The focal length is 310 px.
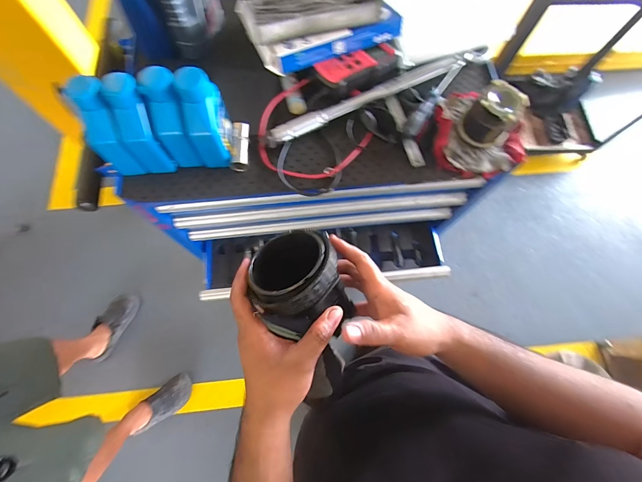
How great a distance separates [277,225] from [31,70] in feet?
3.504

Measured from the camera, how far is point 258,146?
0.524 meters

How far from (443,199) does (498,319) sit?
1.071 metres

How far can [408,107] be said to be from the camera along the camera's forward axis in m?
0.549

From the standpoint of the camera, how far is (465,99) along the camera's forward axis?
547 mm

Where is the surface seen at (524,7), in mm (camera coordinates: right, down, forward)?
(635, -727, 966)

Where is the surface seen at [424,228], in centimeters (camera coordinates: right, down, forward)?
(27.2, -3.2, 81.4)

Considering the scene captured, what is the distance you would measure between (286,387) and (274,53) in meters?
0.512

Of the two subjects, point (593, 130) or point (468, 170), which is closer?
point (468, 170)

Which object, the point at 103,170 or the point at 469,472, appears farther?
the point at 103,170

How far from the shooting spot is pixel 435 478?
244mm

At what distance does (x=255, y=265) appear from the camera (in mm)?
339

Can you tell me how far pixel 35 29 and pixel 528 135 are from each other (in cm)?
221.9

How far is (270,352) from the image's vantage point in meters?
0.293

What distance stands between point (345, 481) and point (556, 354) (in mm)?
1529

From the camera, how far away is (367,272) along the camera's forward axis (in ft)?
1.121

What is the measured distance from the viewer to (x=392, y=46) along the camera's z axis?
0.561 meters

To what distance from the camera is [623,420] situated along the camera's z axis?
0.963 feet

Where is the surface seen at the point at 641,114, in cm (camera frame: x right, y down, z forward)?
(154.9, -60.9, 149.8)

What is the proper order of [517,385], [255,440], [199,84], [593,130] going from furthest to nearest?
1. [593,130]
2. [199,84]
3. [517,385]
4. [255,440]

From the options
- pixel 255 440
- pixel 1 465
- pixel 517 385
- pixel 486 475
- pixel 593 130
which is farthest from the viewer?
pixel 593 130

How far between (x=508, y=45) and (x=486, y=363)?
3.828 feet

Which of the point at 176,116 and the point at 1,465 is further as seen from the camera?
the point at 1,465
